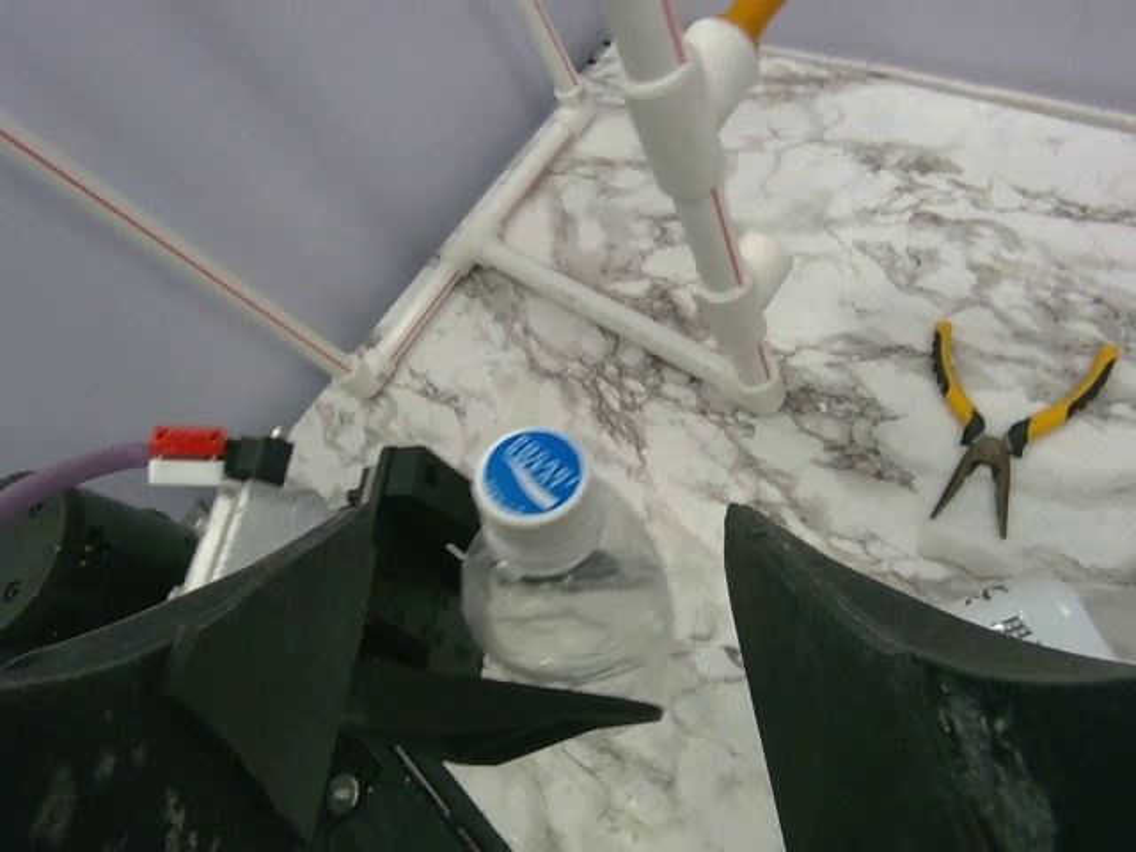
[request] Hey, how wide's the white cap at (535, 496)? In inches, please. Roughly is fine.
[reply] 1 in
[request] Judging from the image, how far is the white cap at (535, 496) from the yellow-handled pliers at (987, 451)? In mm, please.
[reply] 415 mm
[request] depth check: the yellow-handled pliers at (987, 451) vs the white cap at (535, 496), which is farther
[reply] the yellow-handled pliers
